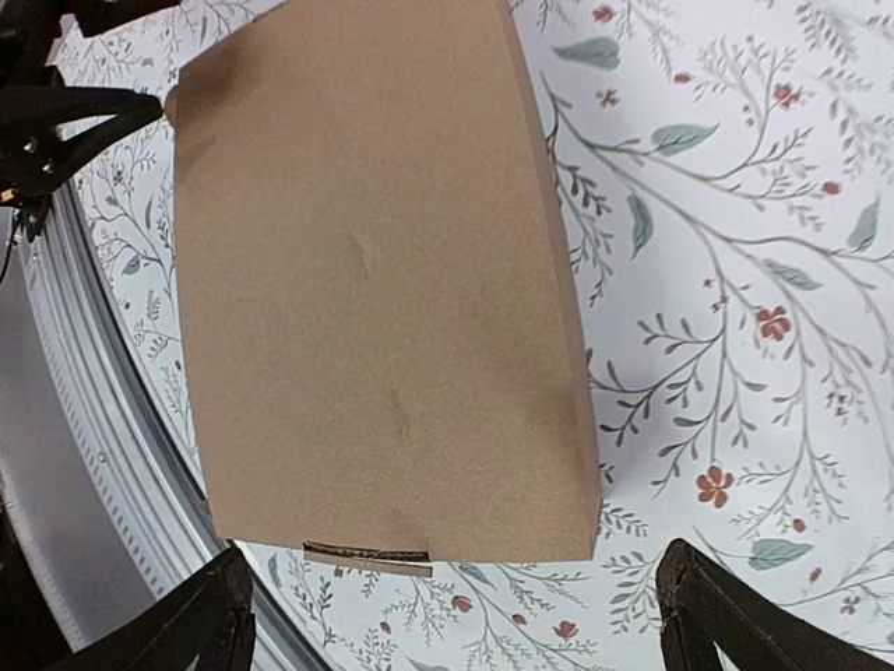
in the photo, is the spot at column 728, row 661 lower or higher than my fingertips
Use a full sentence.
In the photo, the spot at column 728, row 661 appears lower than the fingertips.

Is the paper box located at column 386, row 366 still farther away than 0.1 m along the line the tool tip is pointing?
No.

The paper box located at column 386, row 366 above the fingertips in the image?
Yes.

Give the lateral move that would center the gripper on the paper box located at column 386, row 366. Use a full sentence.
The lateral shift required before the jaws line up with the paper box located at column 386, row 366 is 0.023 m left.

